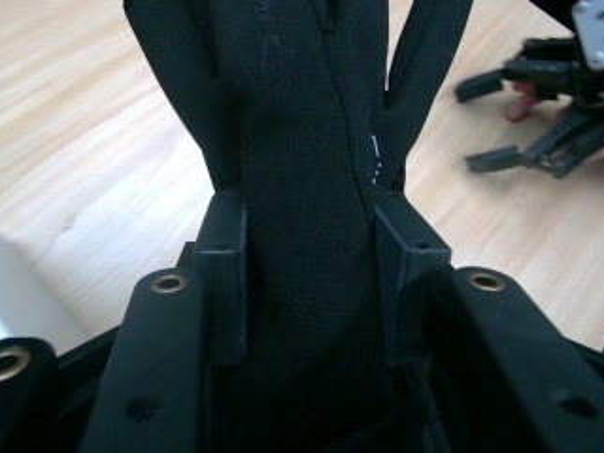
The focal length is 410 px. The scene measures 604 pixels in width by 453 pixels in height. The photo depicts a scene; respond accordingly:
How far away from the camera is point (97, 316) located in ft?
0.901

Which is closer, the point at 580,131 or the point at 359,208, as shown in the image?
the point at 359,208

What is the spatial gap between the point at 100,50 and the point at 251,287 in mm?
354

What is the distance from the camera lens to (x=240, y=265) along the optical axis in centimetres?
8.1

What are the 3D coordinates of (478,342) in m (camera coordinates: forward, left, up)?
(0.065, -0.027, -0.018)

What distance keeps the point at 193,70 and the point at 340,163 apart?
0.136 feet

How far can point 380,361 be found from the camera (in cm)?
9.4

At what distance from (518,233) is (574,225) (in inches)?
2.30

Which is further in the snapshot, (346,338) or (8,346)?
(346,338)

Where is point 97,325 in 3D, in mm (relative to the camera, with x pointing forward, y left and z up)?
(272, 141, -68)

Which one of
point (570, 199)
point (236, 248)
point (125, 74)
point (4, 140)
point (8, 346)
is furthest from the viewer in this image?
point (570, 199)

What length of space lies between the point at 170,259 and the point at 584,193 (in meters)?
0.374

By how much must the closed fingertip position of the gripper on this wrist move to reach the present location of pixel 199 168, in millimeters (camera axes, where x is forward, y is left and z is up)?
(217, 87, 49)

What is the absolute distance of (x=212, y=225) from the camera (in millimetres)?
89

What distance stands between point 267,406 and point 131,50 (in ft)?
1.196

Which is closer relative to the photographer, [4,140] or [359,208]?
[359,208]

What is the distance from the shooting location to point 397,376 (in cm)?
9.6

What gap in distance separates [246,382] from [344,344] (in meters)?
0.024

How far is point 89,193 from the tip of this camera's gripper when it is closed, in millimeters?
257

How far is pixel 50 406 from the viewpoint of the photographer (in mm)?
58

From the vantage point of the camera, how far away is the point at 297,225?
0.091 m

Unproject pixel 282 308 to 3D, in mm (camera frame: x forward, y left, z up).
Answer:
(91, 5, -18)

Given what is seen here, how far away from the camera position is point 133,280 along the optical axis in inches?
11.36

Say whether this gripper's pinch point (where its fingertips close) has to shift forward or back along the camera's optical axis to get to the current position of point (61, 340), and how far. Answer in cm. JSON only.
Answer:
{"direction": "forward", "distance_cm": 9.2}

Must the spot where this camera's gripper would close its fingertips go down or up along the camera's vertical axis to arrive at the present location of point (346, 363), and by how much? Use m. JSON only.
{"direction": "down", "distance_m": 0.028}

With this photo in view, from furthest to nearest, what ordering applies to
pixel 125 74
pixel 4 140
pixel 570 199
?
1. pixel 570 199
2. pixel 125 74
3. pixel 4 140

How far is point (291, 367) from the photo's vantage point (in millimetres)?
91
